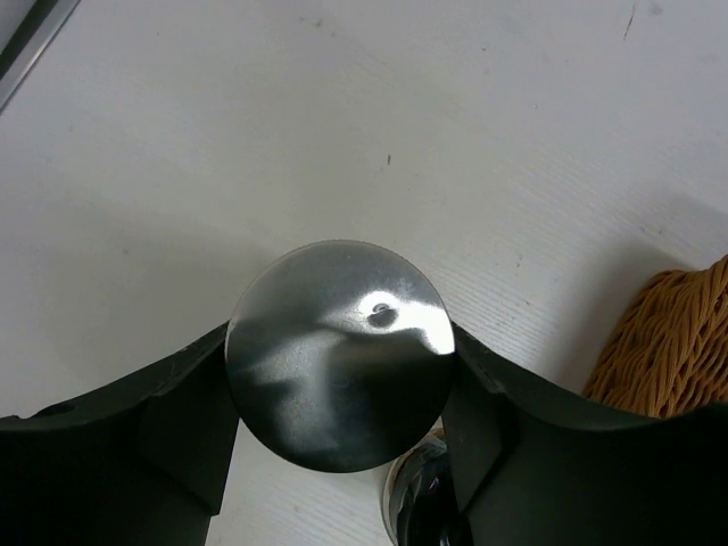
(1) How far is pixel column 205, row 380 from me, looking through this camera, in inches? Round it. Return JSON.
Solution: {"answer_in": 4}
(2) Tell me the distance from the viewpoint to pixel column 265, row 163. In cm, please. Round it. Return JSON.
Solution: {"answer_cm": 26}
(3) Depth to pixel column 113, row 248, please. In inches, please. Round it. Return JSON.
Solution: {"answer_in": 10}
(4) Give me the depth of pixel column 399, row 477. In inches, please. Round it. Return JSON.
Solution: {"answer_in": 7}
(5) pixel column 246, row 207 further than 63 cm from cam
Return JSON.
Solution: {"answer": false}
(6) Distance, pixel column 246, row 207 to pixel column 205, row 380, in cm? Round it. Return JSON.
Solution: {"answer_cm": 17}
